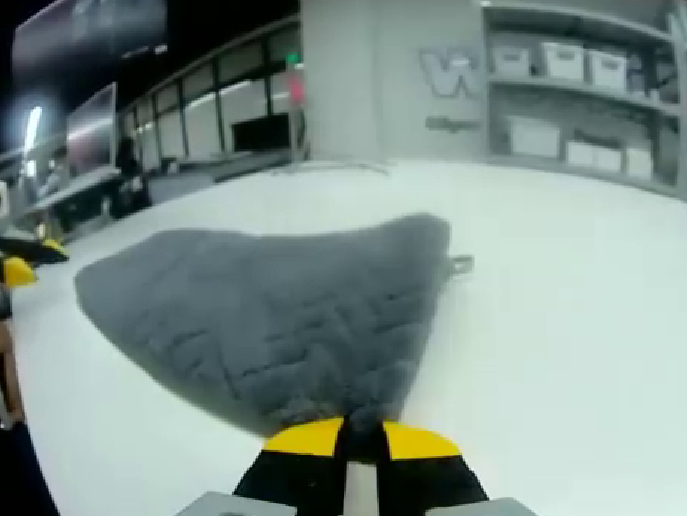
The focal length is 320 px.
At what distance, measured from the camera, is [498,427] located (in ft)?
0.373

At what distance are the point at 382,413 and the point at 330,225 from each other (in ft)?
1.046

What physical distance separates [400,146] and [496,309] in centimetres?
279.2

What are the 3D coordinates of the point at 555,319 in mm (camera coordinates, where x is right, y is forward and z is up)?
(145, 179, -40)

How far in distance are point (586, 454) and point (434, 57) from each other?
115.82 inches

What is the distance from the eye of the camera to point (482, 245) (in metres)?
0.309

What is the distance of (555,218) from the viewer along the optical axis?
388mm

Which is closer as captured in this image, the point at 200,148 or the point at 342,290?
the point at 342,290

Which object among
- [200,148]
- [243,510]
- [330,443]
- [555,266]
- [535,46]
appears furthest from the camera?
[200,148]

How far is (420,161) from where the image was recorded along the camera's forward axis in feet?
3.347

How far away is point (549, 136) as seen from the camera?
181.2 centimetres

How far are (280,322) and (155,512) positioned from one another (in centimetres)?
10.9

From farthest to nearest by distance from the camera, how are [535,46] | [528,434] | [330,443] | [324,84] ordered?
1. [324,84]
2. [535,46]
3. [528,434]
4. [330,443]

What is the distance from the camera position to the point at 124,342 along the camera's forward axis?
18.1cm

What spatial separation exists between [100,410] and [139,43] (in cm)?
86.9

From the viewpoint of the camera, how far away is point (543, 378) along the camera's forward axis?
0.135 m

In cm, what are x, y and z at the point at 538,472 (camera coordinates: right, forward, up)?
(7.8, 8.7, -8.5)

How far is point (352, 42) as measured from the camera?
7.751 feet

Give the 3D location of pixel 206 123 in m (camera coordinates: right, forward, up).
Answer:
(-2.083, 4.196, 2.077)

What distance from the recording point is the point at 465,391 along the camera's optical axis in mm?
138

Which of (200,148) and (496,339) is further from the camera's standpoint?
(200,148)

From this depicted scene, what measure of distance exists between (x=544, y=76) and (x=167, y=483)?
2343mm

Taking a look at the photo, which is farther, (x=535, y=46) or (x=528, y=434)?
(x=535, y=46)
